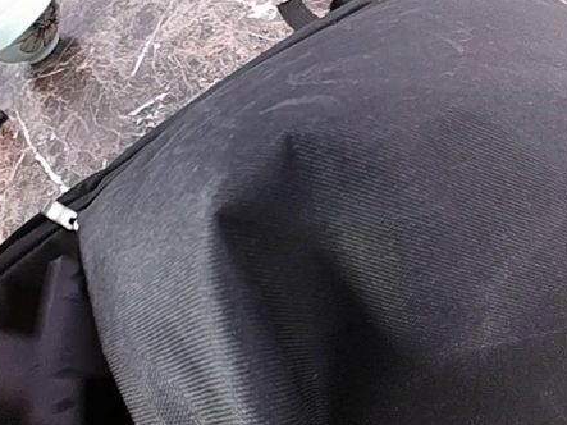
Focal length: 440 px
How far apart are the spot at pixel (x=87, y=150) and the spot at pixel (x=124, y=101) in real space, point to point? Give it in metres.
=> They're about 0.058 metres apart.
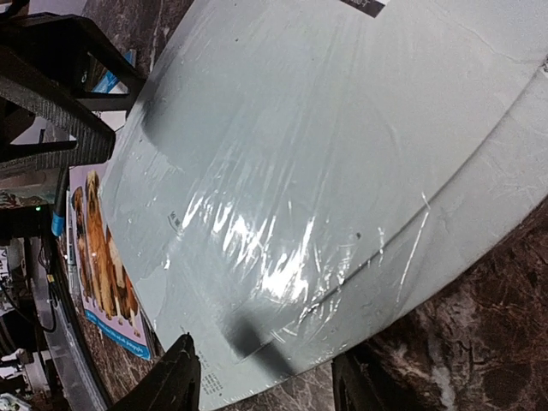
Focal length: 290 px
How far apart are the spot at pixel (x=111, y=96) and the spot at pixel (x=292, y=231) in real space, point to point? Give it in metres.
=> They're about 0.151 metres apart.
